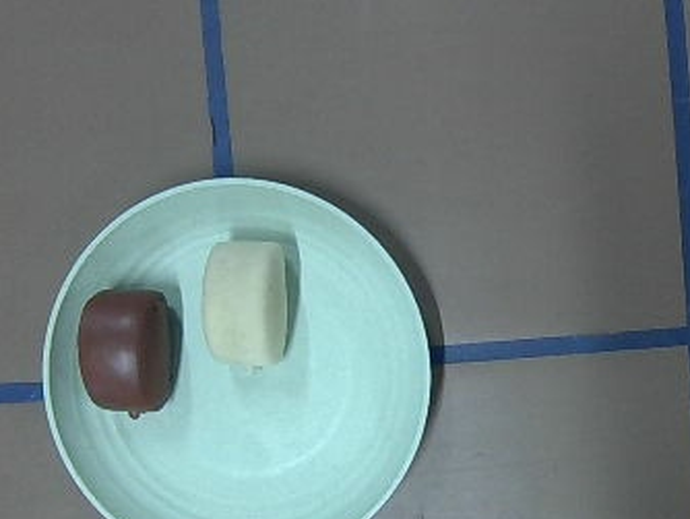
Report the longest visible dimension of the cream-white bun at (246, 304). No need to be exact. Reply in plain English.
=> 6 centimetres.
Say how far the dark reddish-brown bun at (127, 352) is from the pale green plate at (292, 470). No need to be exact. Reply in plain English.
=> Best guess: 10 centimetres.
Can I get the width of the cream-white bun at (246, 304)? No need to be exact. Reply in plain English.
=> roughly 4 centimetres
